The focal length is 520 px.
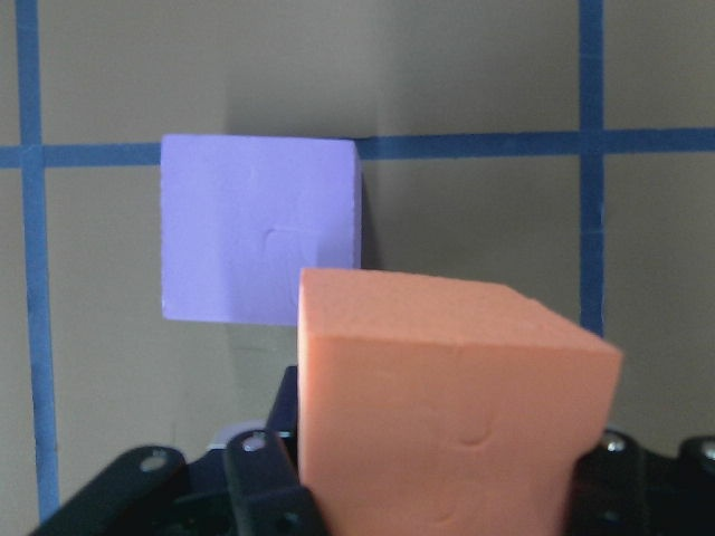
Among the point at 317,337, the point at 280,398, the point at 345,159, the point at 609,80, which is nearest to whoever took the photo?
the point at 317,337

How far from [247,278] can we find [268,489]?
0.09 m

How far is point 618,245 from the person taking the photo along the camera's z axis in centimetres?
21.6

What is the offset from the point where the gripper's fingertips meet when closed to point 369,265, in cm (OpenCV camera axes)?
(-1.0, -3.9, 6.2)

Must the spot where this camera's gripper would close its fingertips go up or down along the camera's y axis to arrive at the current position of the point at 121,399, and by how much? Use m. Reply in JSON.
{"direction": "down", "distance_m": 0.020}

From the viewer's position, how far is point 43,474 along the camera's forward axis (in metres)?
0.23

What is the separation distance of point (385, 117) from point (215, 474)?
0.522ft

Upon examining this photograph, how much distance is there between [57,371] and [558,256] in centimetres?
22.2

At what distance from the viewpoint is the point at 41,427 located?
23.1cm

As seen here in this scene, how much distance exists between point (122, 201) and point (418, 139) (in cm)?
12.9

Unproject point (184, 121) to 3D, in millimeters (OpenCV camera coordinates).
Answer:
(-77, -62, 222)

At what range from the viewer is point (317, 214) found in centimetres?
16.2

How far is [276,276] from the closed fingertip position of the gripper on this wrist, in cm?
5.3

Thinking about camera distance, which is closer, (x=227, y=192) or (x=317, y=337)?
(x=317, y=337)

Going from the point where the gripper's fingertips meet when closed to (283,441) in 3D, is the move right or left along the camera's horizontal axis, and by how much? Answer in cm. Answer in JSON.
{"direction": "left", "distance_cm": 2.9}

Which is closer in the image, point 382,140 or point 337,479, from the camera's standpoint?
point 337,479

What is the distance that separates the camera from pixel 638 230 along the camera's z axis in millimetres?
216

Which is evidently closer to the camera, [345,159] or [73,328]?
[345,159]

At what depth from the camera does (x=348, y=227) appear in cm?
16.2

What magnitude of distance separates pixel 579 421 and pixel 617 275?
14.0 cm

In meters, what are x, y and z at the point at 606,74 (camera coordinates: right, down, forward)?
(0.098, -0.079, 0.213)

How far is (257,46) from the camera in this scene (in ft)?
0.72

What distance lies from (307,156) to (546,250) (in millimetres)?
112

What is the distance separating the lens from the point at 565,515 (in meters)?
0.08

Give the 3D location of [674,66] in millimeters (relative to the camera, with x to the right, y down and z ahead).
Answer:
(125, -82, 212)

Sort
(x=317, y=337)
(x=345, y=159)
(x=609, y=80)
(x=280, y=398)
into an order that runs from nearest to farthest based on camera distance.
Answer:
(x=317, y=337)
(x=280, y=398)
(x=345, y=159)
(x=609, y=80)

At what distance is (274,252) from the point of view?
163mm
